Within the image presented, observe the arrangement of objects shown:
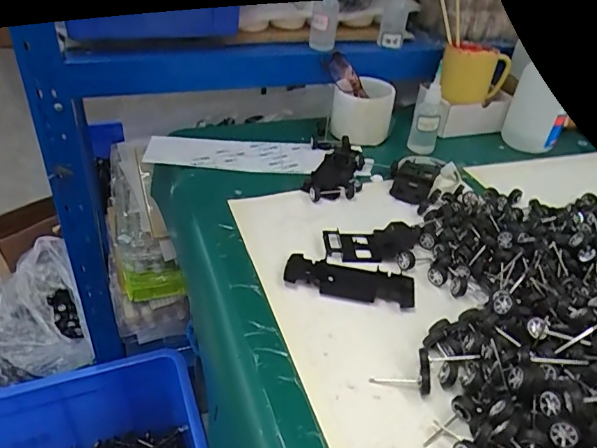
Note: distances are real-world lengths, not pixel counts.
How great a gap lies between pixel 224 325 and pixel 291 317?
0.062m

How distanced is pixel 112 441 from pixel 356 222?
0.760 metres

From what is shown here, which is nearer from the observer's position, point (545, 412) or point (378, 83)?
point (545, 412)

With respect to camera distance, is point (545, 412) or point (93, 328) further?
point (93, 328)

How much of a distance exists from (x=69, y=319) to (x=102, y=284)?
366 millimetres

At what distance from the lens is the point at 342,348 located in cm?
41.4

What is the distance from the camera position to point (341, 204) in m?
0.588

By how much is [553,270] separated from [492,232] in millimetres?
77

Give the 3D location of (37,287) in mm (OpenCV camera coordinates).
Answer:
(-627, 153, 1170)

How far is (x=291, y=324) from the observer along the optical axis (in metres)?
0.425

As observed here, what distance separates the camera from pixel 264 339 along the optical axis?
411 millimetres

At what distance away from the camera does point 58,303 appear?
3.753 feet

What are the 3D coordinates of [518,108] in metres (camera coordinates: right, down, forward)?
(0.337, -0.176, 0.743)

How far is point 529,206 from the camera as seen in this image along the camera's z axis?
0.604 meters

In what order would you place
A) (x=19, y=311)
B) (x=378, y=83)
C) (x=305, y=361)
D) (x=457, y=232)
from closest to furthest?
(x=305, y=361) < (x=457, y=232) < (x=378, y=83) < (x=19, y=311)

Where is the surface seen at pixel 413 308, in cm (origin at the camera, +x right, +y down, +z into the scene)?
(10.8, 7.9, 45.4)

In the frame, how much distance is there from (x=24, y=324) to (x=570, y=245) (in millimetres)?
1052

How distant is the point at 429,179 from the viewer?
0.622 meters

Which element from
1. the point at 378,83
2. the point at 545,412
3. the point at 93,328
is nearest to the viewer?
the point at 545,412

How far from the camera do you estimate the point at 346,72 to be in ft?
2.331

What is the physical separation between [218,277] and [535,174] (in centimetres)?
47.4

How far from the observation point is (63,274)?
1.144 meters

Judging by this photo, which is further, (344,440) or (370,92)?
(370,92)
